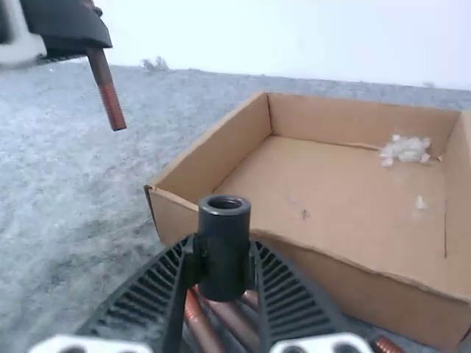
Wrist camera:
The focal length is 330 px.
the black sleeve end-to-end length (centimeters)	3.7
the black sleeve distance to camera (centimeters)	11.2
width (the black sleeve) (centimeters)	2.0
